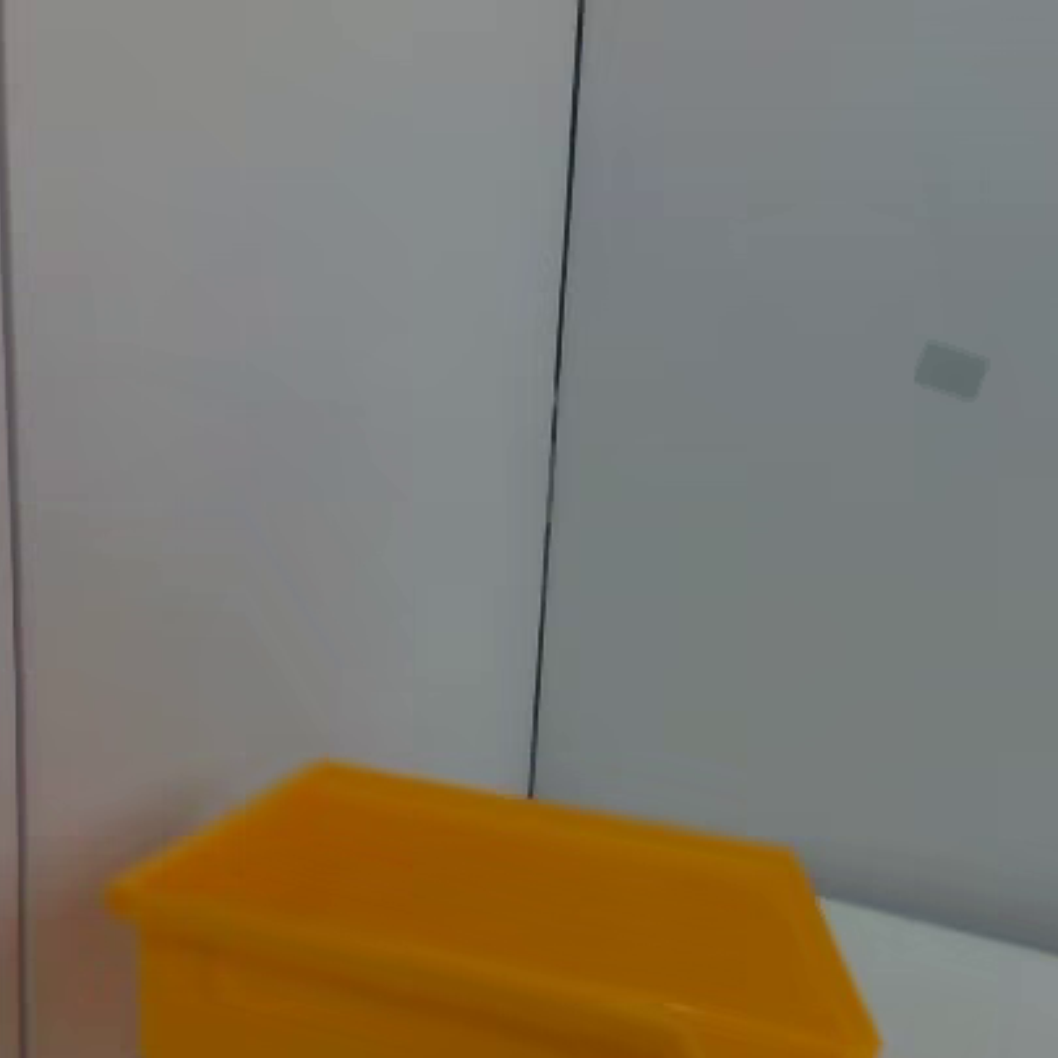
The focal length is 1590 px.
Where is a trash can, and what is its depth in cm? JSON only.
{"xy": [492, 978], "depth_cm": 43.8}
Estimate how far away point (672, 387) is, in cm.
79.8
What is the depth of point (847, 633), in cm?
78.7
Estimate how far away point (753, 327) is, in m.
0.774
